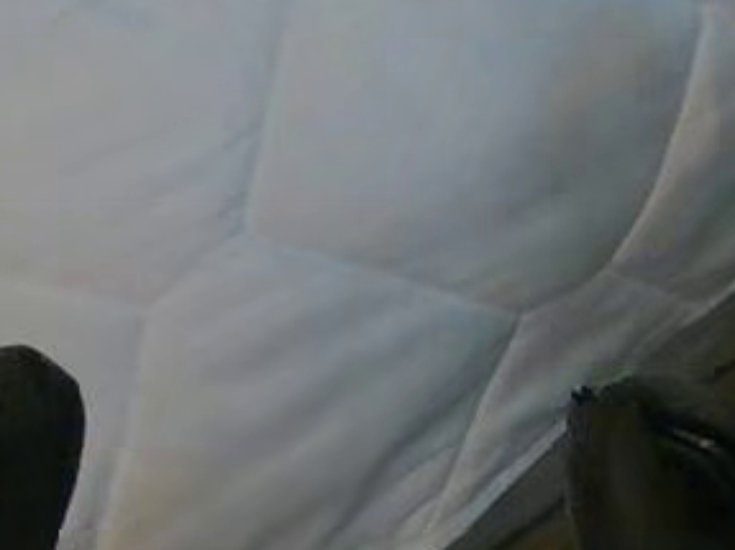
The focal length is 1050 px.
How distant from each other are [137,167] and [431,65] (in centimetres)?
9.1

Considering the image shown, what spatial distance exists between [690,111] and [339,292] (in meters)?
0.12

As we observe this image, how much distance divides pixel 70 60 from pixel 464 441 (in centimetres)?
17.0

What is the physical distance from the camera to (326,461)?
1.011 feet

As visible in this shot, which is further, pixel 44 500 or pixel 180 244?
pixel 180 244

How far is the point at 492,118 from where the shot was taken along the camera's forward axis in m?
0.32

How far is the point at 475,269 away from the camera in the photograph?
0.32 metres

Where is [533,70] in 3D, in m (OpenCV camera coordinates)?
(0.048, -0.060, 0.323)

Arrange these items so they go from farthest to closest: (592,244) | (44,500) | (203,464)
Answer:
(592,244) → (203,464) → (44,500)

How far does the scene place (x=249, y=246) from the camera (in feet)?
0.98

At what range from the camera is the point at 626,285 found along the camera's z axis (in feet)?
1.15

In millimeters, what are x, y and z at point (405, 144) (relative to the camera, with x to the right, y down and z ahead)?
(10, -37, 311)

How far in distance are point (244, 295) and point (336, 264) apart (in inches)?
1.10

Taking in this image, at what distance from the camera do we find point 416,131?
31.2 centimetres

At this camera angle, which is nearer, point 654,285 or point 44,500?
point 44,500

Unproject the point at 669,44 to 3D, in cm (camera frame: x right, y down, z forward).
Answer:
(9.0, -6.9, 33.5)

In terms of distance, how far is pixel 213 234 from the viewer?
297mm

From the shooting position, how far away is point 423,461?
0.33m

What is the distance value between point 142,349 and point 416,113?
0.10 m

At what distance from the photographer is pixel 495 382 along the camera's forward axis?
1.096 ft

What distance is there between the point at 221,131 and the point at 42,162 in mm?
53

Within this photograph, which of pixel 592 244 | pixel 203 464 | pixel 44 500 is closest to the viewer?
pixel 44 500
